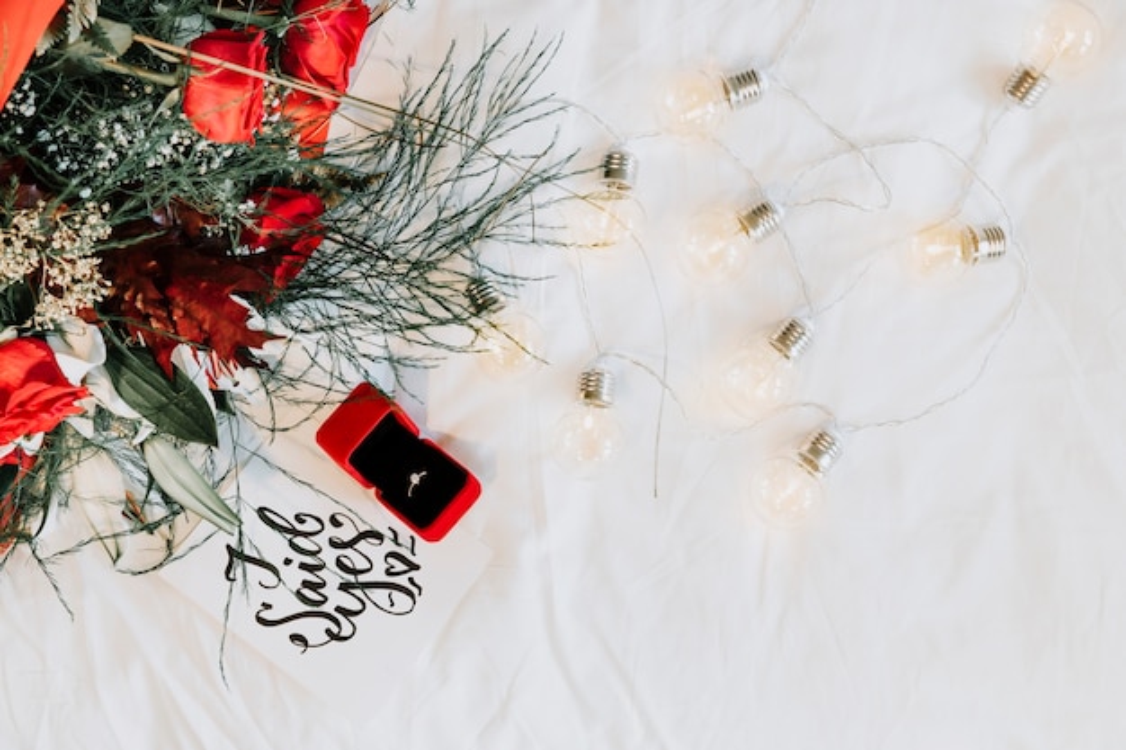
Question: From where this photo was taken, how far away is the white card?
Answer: Around 0.770 meters.

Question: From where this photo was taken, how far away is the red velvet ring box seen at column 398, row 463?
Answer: Around 0.752 meters.

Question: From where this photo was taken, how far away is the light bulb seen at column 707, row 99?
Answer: Around 0.748 meters.

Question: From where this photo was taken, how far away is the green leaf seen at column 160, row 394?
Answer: Around 0.632 meters.

